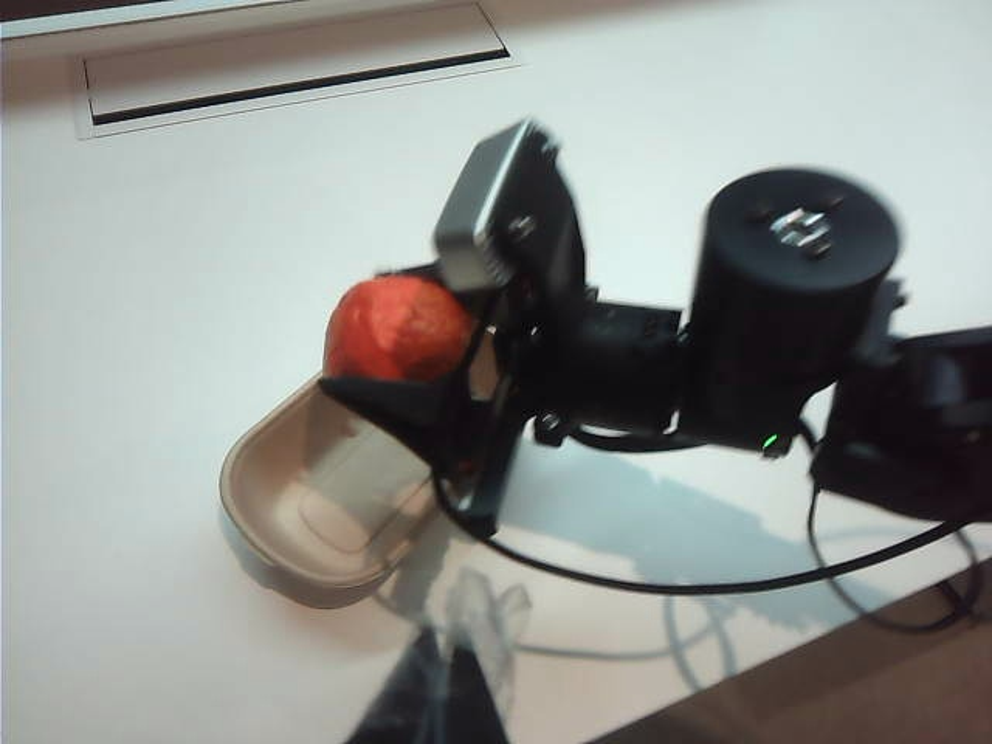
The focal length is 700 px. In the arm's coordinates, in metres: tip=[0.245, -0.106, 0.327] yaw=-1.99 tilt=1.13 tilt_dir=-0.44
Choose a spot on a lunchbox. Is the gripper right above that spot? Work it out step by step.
Lunchbox: pixel (303, 520)
Going straight down, the gripper lands: below the image
Gap right in the image ≈ -0.100 m
Gap up in the image ≈ 0.149 m
Image right, in the arm's axes = (cos(yaw), sin(yaw)) = (cos(-1.99), sin(-1.99)) = (-0.407, -0.913)
Image up, in the arm's axes = (-sin(yaw), cos(yaw)) = (0.913, -0.407)
Move = gap right * image right + gap up * image up = -0.100 * (-0.407, -0.913) + 0.149 * (0.913, -0.407) = (0.177, 0.031) m
Target = tip + move = (0.245, -0.106) + (0.177, 0.031) = (0.422, -0.075) m
Distance to move = sqrt(0.177^2 + 0.031^2) = 0.180 m
Lined up (within 0.02 m)? 0.180 >= 0.02, so no
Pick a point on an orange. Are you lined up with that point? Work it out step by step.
Orange: pixel (396, 329)
Going straight down, the gripper lands: below the image
Gap right in the image ≈ -0.037 m
Gap up in the image ≈ 0.176 m
Image right, in the arm's axes = (cos(yaw), sin(yaw)) = (cos(-1.99), sin(-1.99)) = (-0.407, -0.913)
Image up, in the arm's axes = (-sin(yaw), cos(yaw)) = (0.913, -0.407)
Move = gap right * image right + gap up * image up = -0.037 * (-0.407, -0.913) + 0.176 * (0.913, -0.407) = (0.176, -0.038) m
Target = tip + move = (0.245, -0.106) + (0.176, -0.038) = (0.421, -0.144) m
Distance to move = sqrt(0.176^2 + (-0.038)^2) = 0.180 m
Lined up (within 0.02 m)? 0.180 >= 0.02, so no
